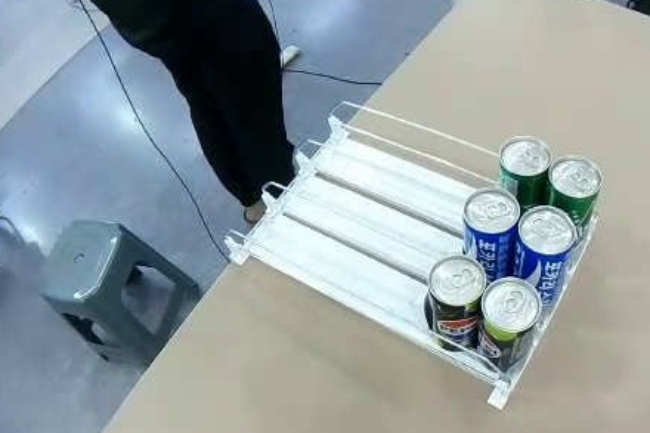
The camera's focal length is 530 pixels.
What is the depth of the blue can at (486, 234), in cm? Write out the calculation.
Real size ~ 4.6 cm
Opposite edges: (464, 234), (514, 234)
Size in pixels = 514 - 464 = 50 px
Depth = focal length * real size / size in pixels = 530 * 4.6 / 50 = 48.8 cm
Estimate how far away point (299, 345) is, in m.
0.595
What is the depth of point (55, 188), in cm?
216.3
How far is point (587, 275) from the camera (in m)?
0.572
